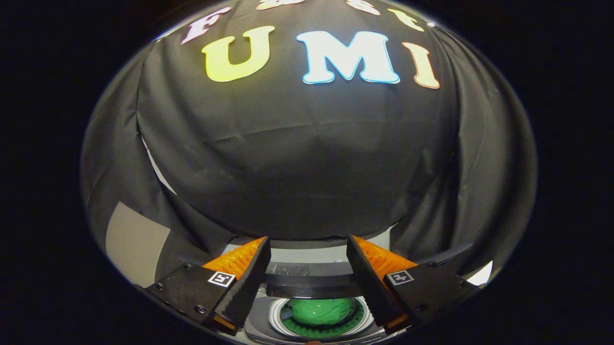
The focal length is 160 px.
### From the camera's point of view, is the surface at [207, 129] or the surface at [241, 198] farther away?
the surface at [241, 198]

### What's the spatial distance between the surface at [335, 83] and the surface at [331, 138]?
around 25.2 cm

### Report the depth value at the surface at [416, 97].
around 46.8 cm

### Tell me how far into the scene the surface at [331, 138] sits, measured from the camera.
around 59.8 cm

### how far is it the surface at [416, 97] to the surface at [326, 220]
around 88.1 cm

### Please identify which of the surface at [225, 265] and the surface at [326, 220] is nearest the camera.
the surface at [225, 265]

